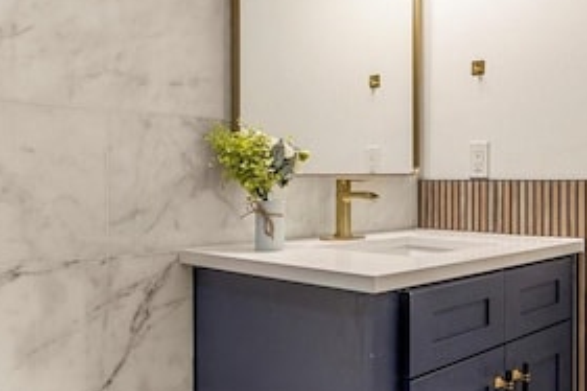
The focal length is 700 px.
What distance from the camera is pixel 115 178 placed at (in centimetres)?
155

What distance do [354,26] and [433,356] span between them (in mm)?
1087

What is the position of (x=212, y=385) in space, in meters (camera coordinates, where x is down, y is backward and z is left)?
(0.45, -1.65, 0.19)

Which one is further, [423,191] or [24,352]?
[423,191]

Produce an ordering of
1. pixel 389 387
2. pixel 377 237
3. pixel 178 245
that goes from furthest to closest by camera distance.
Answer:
pixel 377 237, pixel 178 245, pixel 389 387

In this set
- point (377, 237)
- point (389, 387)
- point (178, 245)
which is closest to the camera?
point (389, 387)

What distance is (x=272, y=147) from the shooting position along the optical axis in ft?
5.62

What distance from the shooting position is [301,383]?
4.71 feet

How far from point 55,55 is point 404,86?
118cm

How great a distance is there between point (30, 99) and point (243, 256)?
54cm

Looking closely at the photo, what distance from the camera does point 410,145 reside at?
2304 mm

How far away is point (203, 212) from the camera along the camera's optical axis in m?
1.73

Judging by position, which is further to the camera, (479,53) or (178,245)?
(479,53)

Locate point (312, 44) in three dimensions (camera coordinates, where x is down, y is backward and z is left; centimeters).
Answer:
(-43, -199, -6)

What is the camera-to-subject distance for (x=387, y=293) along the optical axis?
1.34 meters

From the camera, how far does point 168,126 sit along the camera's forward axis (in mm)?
1652

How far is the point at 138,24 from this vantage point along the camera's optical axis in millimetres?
1595

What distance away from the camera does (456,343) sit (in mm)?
1493

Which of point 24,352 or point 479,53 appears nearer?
point 24,352

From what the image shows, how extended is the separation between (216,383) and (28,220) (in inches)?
22.3

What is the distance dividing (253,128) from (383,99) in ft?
1.86

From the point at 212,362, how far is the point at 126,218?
15.5 inches

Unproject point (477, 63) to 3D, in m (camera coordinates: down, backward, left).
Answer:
(-0.41, -2.17, -0.58)
